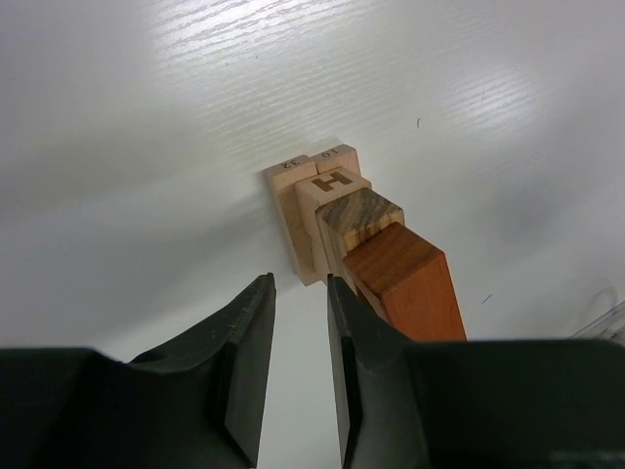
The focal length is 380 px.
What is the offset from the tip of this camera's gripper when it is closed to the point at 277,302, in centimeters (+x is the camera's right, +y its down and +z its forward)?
(-1.8, 2.5, 9.9)

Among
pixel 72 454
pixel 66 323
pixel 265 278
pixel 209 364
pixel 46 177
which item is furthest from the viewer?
pixel 66 323

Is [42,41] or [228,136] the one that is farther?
[228,136]

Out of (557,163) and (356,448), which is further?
(557,163)

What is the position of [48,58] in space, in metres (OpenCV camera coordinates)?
(-0.106, -0.070, 0.150)

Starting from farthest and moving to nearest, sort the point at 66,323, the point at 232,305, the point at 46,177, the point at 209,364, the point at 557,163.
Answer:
the point at 557,163 > the point at 66,323 > the point at 46,177 > the point at 232,305 > the point at 209,364

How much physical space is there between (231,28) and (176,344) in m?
0.15

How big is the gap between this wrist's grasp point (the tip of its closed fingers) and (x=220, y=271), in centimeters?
8.7

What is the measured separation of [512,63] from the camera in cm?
24.3

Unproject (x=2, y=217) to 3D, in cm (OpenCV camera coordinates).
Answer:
(-13.8, -0.8, 16.7)

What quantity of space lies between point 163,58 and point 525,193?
0.28m

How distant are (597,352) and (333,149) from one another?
0.19 m

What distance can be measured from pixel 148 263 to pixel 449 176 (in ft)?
0.65

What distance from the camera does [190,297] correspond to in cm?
22.1

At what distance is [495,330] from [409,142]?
0.766ft

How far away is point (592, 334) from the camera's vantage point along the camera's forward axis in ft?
1.47

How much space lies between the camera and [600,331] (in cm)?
44.8

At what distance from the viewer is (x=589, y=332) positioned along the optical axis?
448 mm

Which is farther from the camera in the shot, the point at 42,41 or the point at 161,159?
the point at 161,159

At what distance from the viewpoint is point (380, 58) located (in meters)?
0.21

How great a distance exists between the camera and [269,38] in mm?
180

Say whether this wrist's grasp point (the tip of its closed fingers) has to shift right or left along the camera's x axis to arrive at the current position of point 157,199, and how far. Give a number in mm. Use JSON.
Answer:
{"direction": "left", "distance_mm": 72}

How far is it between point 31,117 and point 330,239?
13.4cm

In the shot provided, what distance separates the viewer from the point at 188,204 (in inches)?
7.79

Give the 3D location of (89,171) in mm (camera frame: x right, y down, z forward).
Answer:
(-103, -29, 173)

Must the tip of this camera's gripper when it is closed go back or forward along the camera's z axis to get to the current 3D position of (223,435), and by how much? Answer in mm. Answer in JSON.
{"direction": "back", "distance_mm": 78}

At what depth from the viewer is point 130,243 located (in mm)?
194
